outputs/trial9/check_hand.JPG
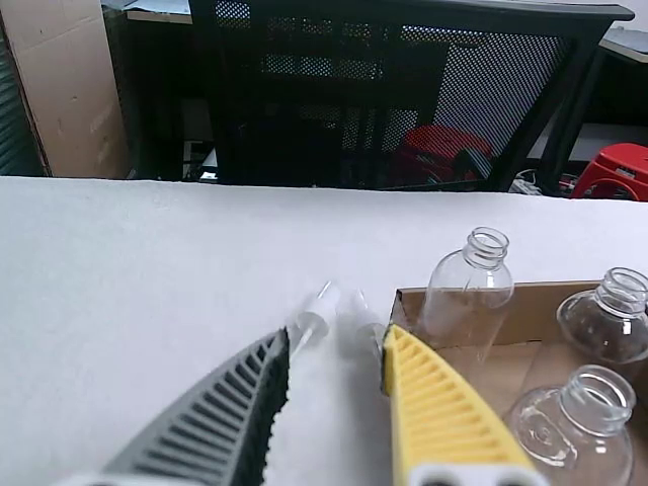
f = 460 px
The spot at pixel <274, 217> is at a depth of 46.0 cm.
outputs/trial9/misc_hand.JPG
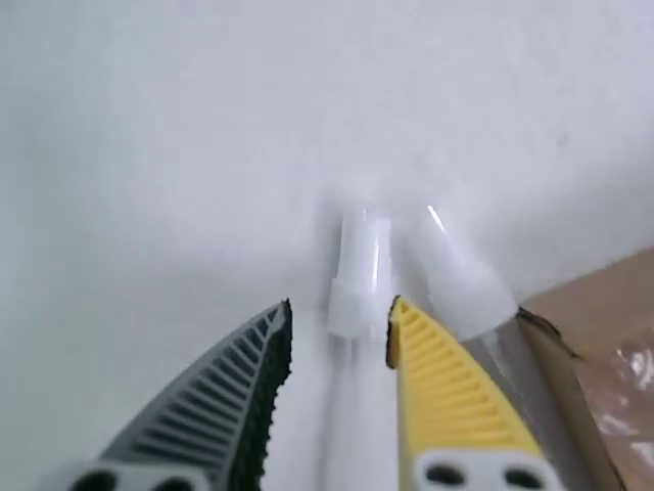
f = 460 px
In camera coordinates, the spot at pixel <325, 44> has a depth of 18.8 cm.
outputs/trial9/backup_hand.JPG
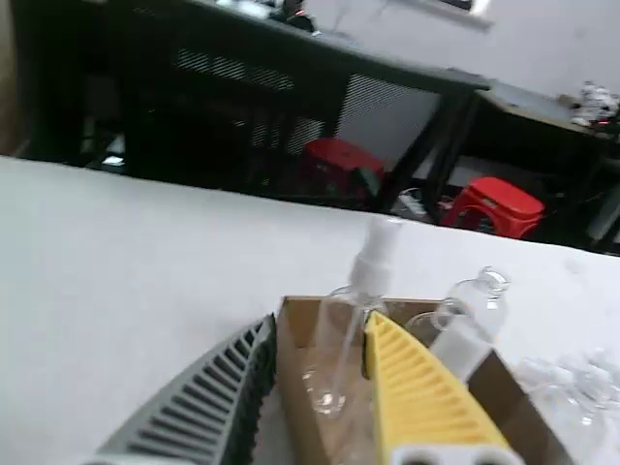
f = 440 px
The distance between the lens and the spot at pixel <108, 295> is 38.3 cm.
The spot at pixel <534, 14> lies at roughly 225.5 cm from the camera.
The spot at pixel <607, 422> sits 38.6 cm from the camera.
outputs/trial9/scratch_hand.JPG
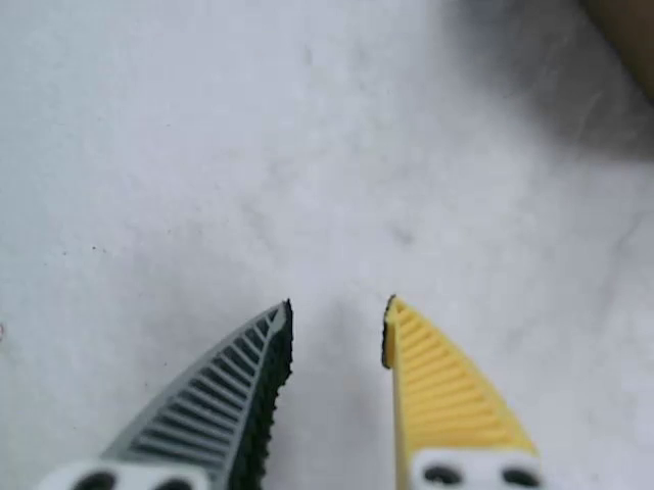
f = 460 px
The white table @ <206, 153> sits 23.1 cm from the camera.
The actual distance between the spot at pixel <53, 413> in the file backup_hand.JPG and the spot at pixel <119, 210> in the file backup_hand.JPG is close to 27.0 cm.
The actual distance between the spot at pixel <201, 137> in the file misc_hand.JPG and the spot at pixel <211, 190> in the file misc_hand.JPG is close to 2.3 cm.
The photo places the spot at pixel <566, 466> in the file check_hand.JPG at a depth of 23.9 cm.
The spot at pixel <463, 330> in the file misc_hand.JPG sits 16.8 cm from the camera.
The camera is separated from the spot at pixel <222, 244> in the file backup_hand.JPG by 49.6 cm.
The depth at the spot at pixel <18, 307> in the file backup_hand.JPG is 35.0 cm.
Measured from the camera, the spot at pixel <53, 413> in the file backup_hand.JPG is 28.1 cm away.
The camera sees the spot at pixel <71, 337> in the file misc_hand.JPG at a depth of 20.4 cm.
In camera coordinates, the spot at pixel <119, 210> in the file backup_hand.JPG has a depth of 50.5 cm.
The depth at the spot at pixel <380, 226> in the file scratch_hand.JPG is 18.9 cm.
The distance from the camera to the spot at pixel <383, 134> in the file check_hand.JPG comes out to 65.2 cm.
